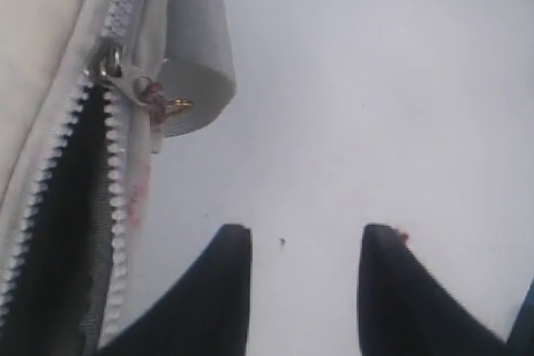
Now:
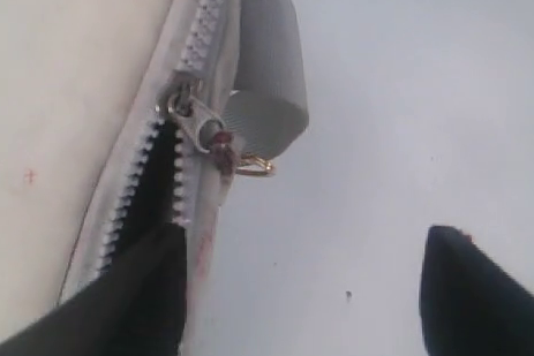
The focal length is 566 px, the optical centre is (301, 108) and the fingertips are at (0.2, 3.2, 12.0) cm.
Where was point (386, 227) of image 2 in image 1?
[319, 174]
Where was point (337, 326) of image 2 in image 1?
[271, 273]
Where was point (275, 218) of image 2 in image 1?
[205, 169]
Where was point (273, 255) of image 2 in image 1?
[205, 205]
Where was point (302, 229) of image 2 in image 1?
[234, 179]
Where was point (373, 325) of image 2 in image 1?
[307, 270]
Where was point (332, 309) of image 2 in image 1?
[266, 256]
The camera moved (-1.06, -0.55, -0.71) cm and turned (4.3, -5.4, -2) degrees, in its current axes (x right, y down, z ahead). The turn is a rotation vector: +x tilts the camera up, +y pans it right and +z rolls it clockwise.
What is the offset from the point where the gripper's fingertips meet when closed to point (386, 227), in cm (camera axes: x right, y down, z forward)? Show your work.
Match in image 1: (319, 174)
Lens distortion: small
With the camera's turn undone = (319, 174) rotated by (-4.3, 5.4, 2) degrees = (370, 220)
Shift in x = 370 - 386 = -16 px
Pixels from centre = 370 - 301 = 69 px
Depth = (focal length * move right - pixels from centre * move ahead) / shift = (566 * (-1.06) - 69 * (-0.71)) / (-16) = (-599.96 - (-48.99)) / (-16) = -550.97 / (-16) = 34.4 cm
Right of the camera = (x - centre x) * depth / focal length = (386 - 301) * 34.4 / 566 = 5.2 cm
Down from the camera = (y - centre y) * depth / focal length = (227 - 108) * 34.4 / 566 = 7.2 cm
From the fingertips = (right, down, depth) - fingertips = (5.2, 7.2, 34.4) - (0.2, 3.2, 12.0) = (5.0, 4.0, 22.4) cm
Between the fingers? no
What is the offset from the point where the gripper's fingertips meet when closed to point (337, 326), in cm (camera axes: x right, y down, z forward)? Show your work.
Match in image 1: (271, 273)
Lens distortion: small
With the camera's turn undone = (271, 273) rotated by (-4.3, 5.4, 2) degrees = (318, 320)
Shift in x = 318 - 337 = -19 px
Pixels from centre = 318 - 301 = 17 px
Depth = (focal length * move right - pixels from centre * move ahead) / shift = (566 * (-1.06) - 17 * (-0.71)) / (-19) = (-599.96 - (-12.07)) / (-19) = -587.89 / (-19) = 30.9 cm
Right of the camera = (x - centre x) * depth / focal length = (337 - 301) * 30.9 / 566 = 2.0 cm
Down from the camera = (y - centre y) * depth / focal length = (326 - 108) * 30.9 / 566 = 11.9 cm
From the fingertips = (right, down, depth) - fingertips = (2.0, 11.9, 30.9) - (0.2, 3.2, 12.0) = (1.8, 8.7, 18.9) cm
Between the fingers? no
